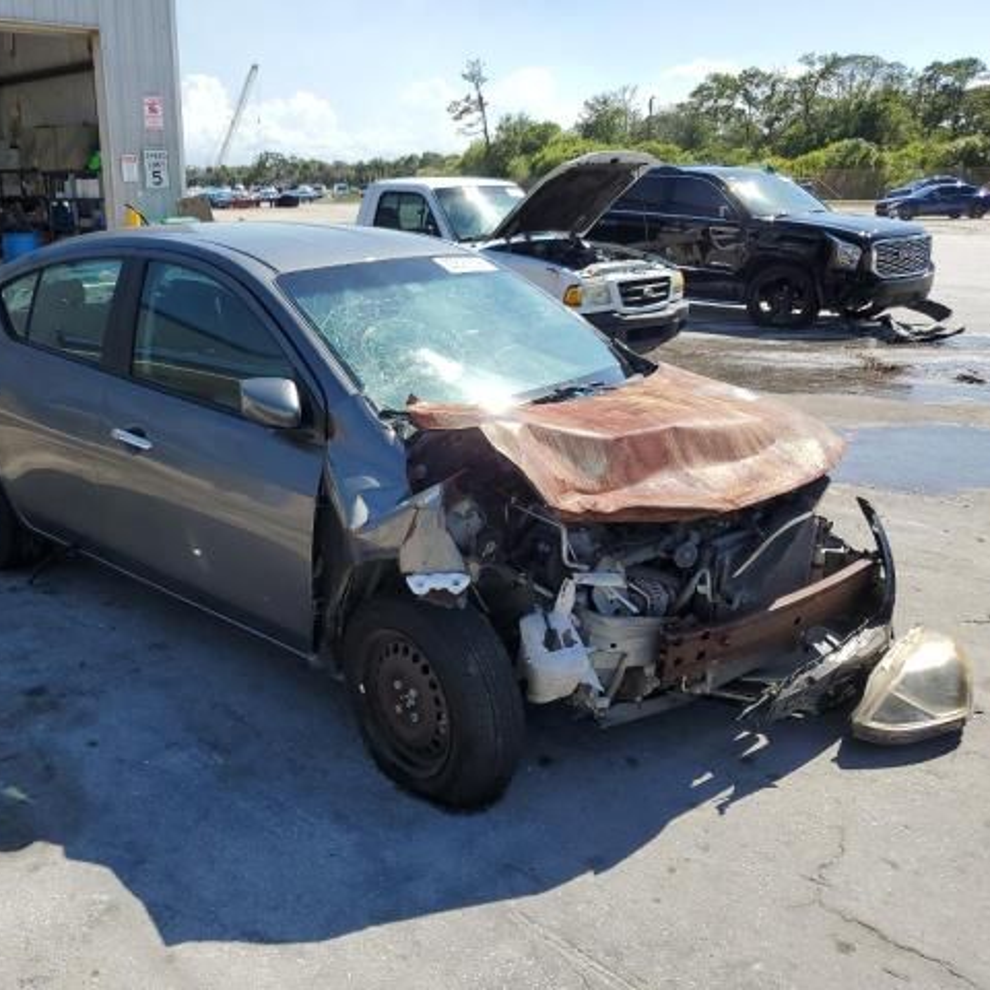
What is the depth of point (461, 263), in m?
4.455
